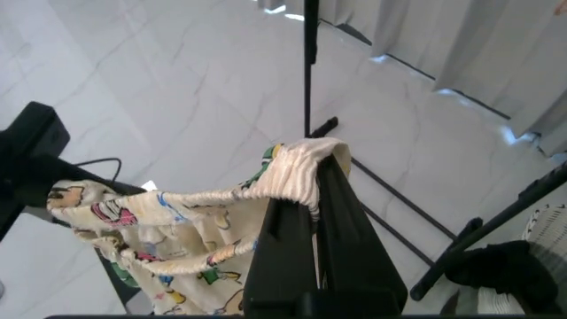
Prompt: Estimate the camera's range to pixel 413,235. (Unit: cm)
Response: Approximately 106.7cm.

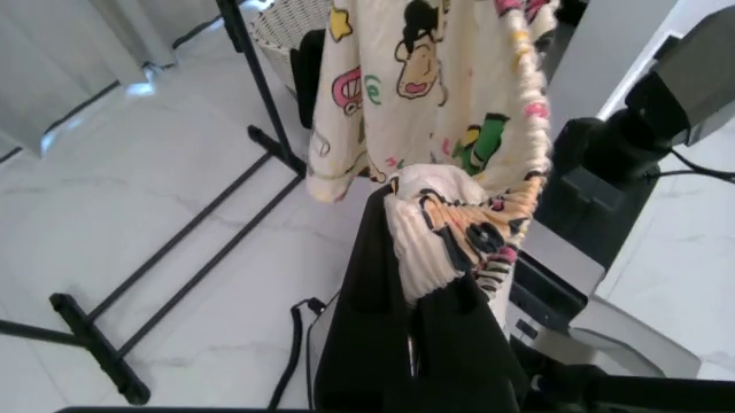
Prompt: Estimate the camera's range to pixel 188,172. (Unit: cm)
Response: Approximately 119.6cm.

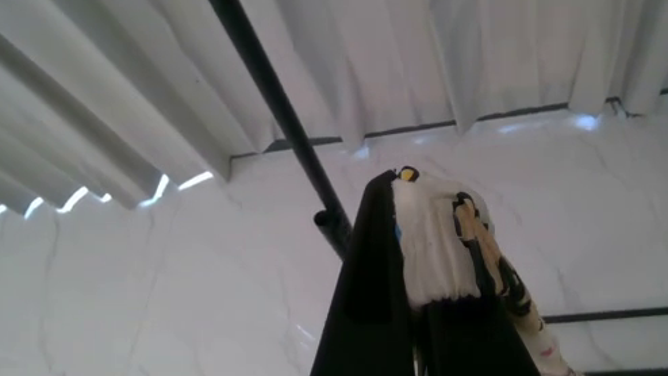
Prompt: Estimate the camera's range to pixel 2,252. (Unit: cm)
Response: Approximately 187.7cm.

